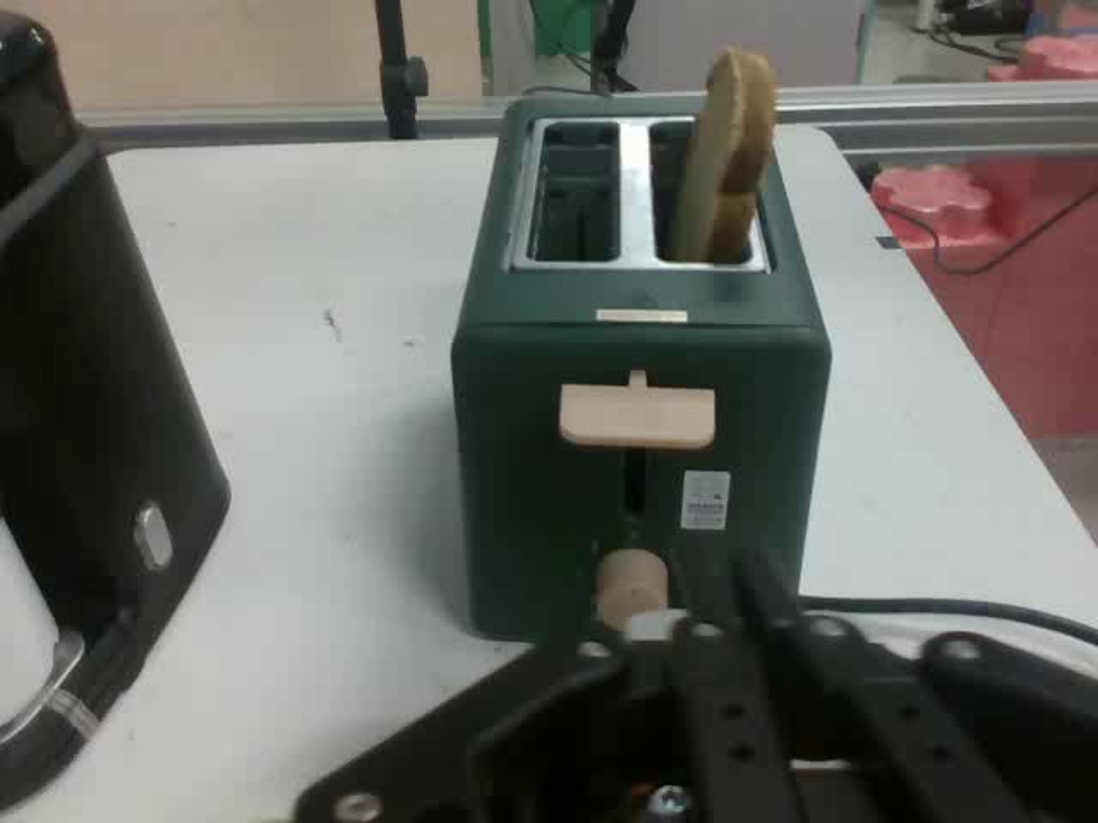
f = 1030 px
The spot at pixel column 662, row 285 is 161 millimeters above the tabletop.
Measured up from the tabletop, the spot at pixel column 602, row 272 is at 161 millimeters.
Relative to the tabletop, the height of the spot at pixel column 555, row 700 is 243 millimeters.
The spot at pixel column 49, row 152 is 201 millimeters above the tabletop.
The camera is 345 millimeters above the tabletop.
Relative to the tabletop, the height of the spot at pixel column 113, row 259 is 154 millimeters.
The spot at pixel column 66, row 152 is 196 millimeters above the tabletop.
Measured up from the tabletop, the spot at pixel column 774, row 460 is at 107 millimeters.
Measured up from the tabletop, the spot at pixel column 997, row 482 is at 0 millimeters.
